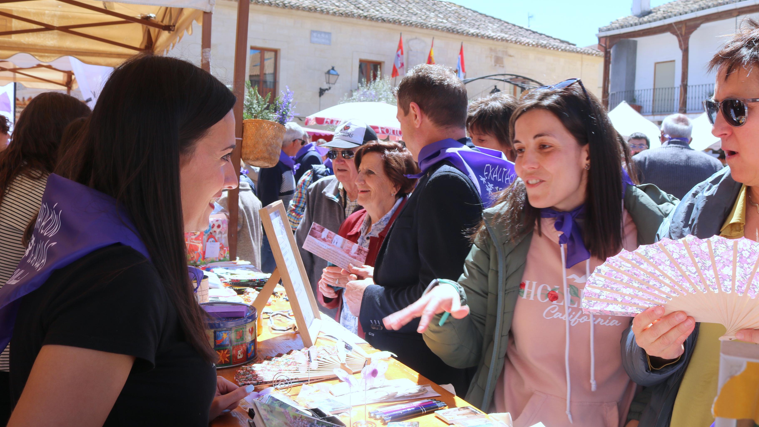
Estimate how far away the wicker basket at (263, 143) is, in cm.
355.9
